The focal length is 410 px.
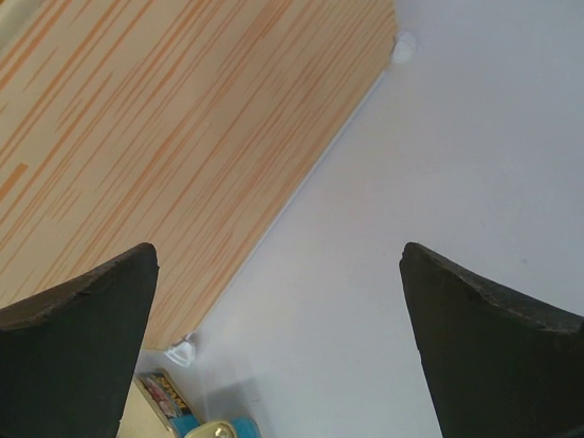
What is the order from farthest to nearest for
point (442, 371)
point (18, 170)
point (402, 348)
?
point (402, 348), point (18, 170), point (442, 371)

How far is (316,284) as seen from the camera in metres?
0.410

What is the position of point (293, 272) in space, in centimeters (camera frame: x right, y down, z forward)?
(0.1, 5.4, 42.2)

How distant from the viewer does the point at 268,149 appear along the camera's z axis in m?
0.363

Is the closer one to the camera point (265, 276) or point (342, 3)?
point (342, 3)

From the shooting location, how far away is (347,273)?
1.324 feet

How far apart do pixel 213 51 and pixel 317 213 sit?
0.696 feet

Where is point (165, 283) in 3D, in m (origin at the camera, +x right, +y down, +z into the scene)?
(-0.107, 0.054, 0.347)

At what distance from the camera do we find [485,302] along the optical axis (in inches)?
3.66

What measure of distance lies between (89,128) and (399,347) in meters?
0.301

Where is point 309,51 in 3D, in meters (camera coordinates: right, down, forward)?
(0.014, -0.138, 0.337)

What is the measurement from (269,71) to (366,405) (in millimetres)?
292

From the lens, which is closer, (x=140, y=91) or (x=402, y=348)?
(x=140, y=91)

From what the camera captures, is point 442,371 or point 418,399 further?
point 418,399

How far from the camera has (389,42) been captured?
430 millimetres

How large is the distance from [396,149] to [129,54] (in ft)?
0.924

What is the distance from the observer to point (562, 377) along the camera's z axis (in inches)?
2.63

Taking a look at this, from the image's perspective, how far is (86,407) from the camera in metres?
0.095

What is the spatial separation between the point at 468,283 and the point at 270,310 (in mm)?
329

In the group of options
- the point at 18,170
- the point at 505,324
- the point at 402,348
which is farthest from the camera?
the point at 402,348

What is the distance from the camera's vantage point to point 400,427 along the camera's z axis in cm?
35.1

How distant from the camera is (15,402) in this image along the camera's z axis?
70mm

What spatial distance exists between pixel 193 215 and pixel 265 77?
12.2 centimetres
